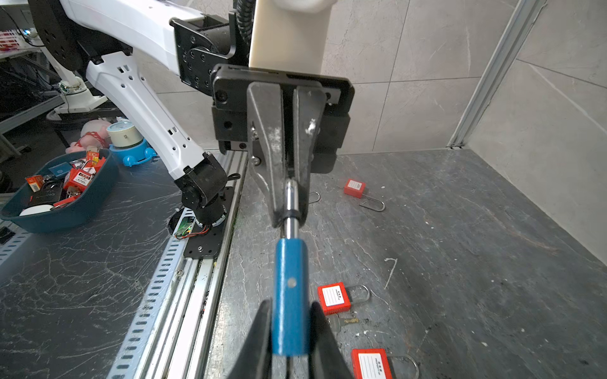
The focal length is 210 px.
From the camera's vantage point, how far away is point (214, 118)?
15.5 centimetres

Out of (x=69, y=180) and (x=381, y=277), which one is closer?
(x=381, y=277)

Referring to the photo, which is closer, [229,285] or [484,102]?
[229,285]

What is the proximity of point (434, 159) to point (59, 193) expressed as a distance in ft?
3.25

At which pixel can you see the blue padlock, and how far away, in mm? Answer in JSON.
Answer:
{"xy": [291, 272], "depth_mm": 81}

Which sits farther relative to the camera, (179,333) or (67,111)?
(67,111)

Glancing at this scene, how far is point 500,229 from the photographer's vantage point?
454 millimetres

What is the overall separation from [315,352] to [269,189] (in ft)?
0.23

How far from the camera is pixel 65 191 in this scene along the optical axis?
518 millimetres

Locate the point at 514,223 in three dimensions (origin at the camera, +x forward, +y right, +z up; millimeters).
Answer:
(464, 489, -70)

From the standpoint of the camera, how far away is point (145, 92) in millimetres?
353

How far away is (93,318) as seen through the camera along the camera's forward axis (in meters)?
0.36

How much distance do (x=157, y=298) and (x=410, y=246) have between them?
0.49 m

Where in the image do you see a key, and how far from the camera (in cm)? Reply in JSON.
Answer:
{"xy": [343, 321], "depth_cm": 34.4}

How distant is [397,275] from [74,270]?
62.8 cm

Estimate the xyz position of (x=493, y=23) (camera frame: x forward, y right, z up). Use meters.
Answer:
(0.556, 0.531, 0.402)

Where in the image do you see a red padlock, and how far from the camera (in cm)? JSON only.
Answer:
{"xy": [334, 297], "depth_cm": 35.2}

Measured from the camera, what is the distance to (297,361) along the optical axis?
0.31 m

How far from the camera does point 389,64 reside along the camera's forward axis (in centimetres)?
61.1

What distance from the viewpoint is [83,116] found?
989mm
